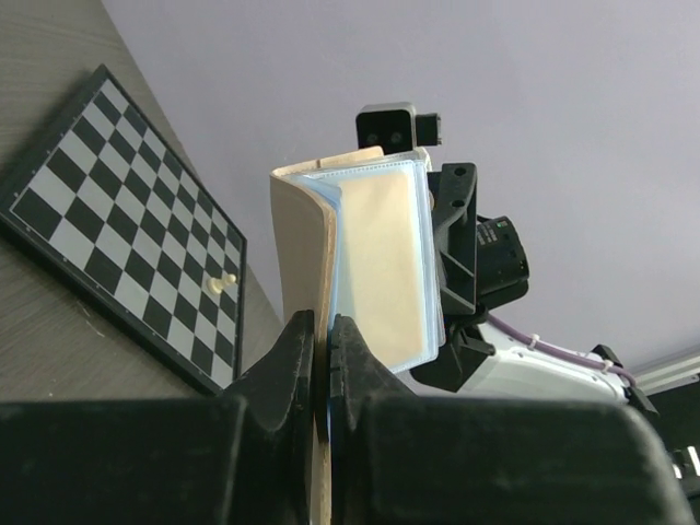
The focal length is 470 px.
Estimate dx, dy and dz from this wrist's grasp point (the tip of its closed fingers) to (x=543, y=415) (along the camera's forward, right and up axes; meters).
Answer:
(-0.115, 0.024, 0.008)

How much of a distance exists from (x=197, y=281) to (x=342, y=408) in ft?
1.677

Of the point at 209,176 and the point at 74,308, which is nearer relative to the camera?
the point at 74,308

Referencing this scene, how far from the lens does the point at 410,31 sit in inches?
27.50

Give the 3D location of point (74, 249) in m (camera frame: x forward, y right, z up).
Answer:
(0.387, -0.233, 0.011)

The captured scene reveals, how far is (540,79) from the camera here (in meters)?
0.716

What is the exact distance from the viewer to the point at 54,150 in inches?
16.27

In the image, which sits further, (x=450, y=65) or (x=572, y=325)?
(x=572, y=325)

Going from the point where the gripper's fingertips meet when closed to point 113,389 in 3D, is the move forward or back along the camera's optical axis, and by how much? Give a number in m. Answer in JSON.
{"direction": "forward", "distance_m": 0.240}

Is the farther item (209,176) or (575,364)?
(209,176)

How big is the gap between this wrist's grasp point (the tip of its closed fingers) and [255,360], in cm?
53.7

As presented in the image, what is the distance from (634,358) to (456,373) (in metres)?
0.596

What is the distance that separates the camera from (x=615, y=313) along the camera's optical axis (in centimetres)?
82.2

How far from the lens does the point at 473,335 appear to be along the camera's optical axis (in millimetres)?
437

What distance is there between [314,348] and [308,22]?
2.271 ft

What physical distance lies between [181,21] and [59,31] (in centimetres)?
20.3

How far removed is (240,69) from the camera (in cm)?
71.8

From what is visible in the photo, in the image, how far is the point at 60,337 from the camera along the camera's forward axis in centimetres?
36.0

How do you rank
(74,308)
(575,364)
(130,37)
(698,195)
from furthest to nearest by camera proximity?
(698,195) > (130,37) > (575,364) > (74,308)

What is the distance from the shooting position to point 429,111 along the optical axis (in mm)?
732

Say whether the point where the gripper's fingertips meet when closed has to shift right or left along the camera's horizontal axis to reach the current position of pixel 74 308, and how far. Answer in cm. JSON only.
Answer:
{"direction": "left", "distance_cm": 22.2}

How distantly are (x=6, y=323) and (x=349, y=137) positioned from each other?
1.779 ft

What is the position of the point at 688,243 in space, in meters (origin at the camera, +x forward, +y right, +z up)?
(0.783, 0.547, 0.031)

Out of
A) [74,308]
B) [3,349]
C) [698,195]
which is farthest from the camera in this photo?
[698,195]

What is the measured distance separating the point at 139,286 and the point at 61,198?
104 mm

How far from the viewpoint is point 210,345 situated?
0.523 meters

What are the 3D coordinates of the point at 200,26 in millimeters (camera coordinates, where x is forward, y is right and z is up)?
(702, -226, 357)
